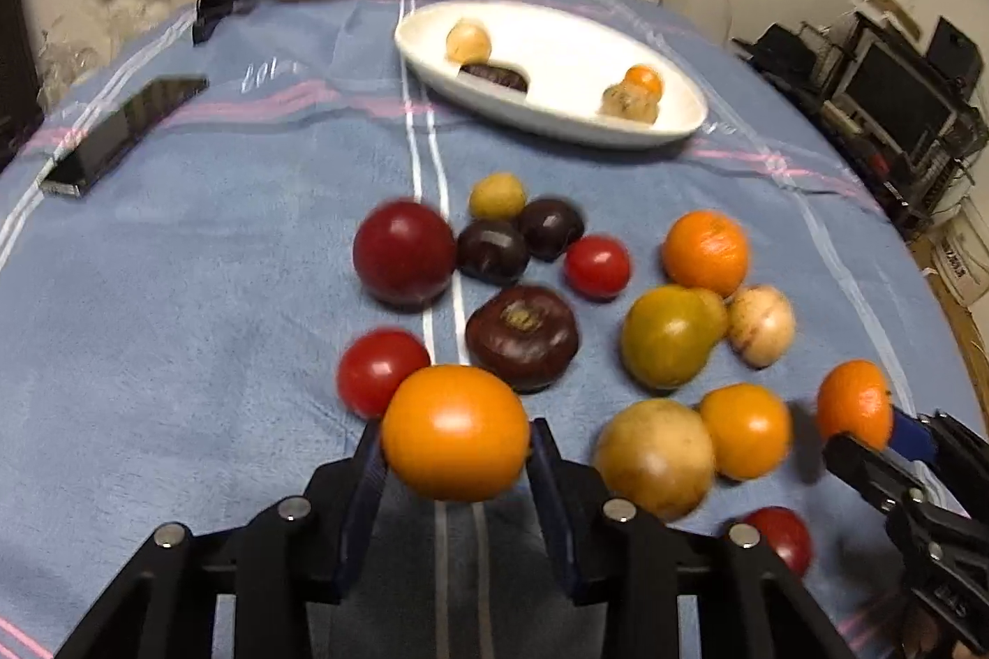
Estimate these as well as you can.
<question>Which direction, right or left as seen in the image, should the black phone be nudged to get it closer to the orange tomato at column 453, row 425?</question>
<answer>Right.</answer>
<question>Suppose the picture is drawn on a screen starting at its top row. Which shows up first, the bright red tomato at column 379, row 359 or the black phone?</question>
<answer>The black phone.</answer>
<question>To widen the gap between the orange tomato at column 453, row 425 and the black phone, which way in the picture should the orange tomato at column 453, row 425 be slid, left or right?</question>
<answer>Right.</answer>
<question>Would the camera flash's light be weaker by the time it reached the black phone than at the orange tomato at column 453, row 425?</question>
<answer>Yes.</answer>
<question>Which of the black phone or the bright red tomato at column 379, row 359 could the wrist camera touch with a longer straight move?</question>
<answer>The black phone.</answer>
